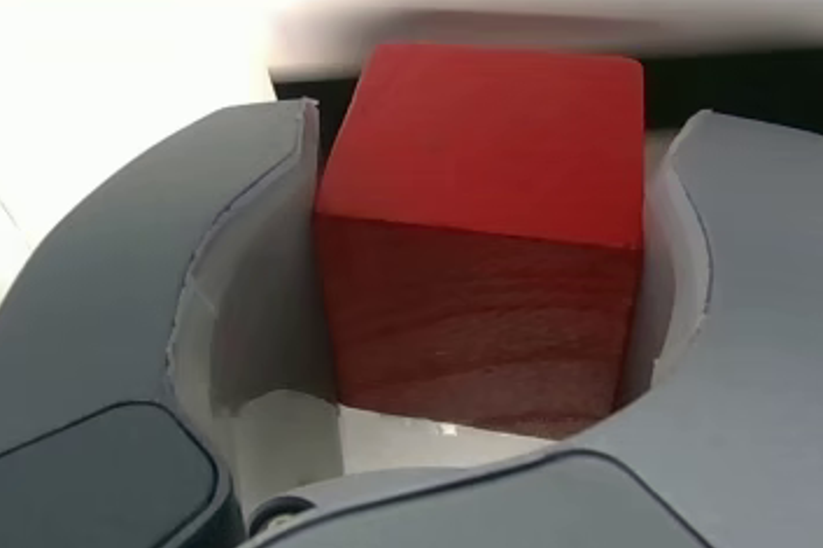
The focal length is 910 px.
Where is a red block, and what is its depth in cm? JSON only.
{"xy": [481, 192], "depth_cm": 11.0}
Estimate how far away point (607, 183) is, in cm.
11.0
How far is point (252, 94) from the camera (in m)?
0.177
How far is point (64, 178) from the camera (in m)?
0.206
